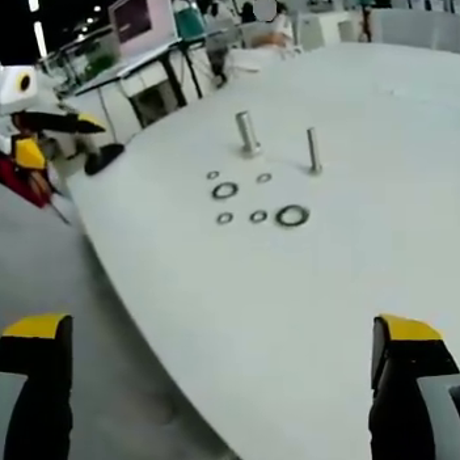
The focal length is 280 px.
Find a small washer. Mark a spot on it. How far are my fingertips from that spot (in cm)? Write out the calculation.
Where the fingertips would meet: pixel (216, 325), depth: about 12.5 cm
Small washer: pixel (294, 215), depth: about 28.1 cm
Forward = object depth - fingertip depth = 28.1 - 12.5 = 15.6 cm
Right of the fingertips: about 8.6 cm
Down from the fingertips: about -4.4 cm
Straight-line distance = sqrt(forward^2 + right^2 + down^2) = sqrt(15.6^2 + 8.6^2 + (-4.4)^2) = 18.3 cm
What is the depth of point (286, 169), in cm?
35.3
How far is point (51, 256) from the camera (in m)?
0.32
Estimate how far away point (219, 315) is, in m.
0.22
